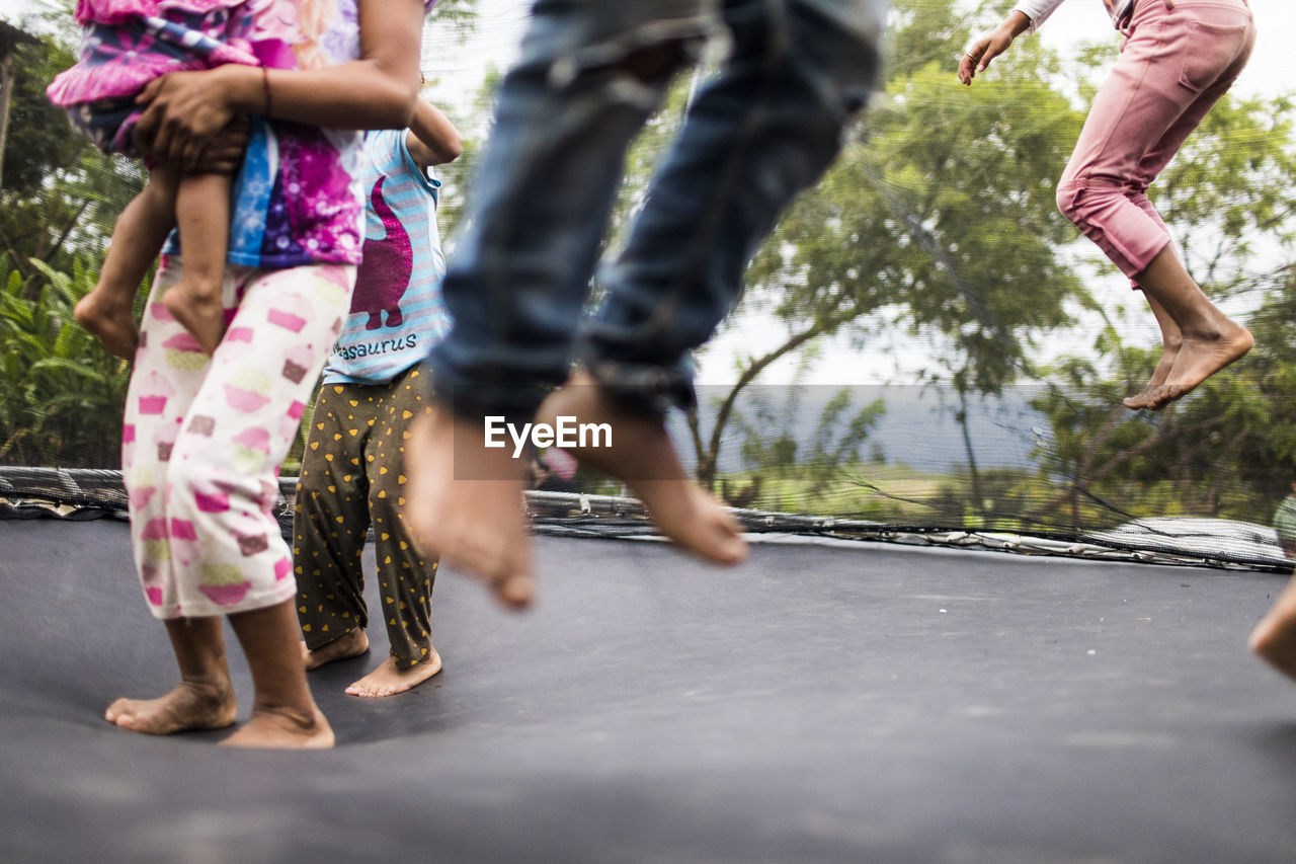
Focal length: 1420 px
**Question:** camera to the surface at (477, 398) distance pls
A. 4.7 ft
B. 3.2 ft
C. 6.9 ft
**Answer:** A. 4.7 ft

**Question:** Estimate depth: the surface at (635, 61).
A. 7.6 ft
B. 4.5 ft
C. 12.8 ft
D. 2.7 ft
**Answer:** B. 4.5 ft

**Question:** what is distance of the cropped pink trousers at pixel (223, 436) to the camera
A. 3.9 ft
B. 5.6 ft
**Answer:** B. 5.6 ft

